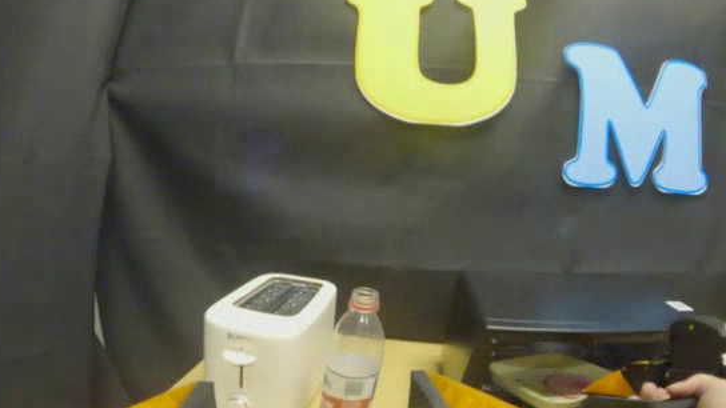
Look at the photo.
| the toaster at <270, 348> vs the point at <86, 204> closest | the toaster at <270, 348> |
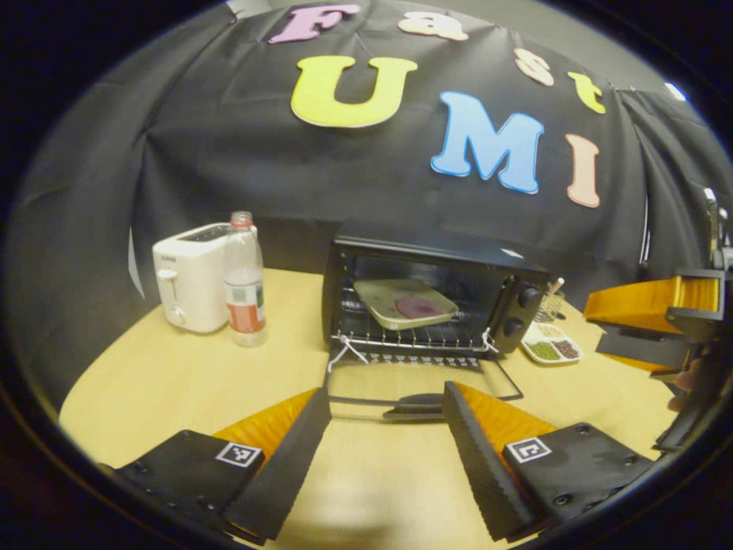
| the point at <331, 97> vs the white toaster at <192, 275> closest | the white toaster at <192, 275> |
